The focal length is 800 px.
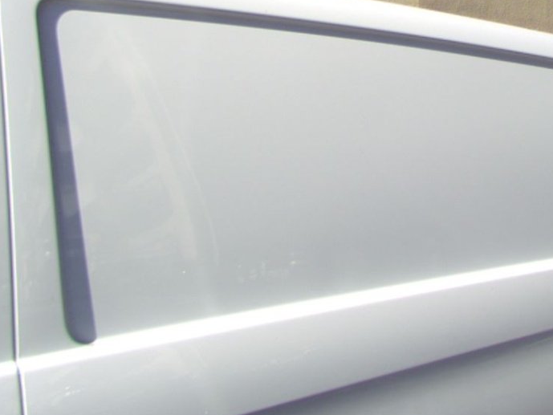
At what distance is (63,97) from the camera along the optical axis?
1.42 metres

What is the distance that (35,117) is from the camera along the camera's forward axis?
1526 millimetres

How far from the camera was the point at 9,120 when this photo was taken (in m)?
1.28

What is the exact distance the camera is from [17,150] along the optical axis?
4.16 ft

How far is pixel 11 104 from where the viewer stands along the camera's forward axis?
1496 millimetres

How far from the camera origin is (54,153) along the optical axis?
1.37 m

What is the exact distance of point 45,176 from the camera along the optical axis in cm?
153

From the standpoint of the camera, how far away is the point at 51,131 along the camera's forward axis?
1.39 meters
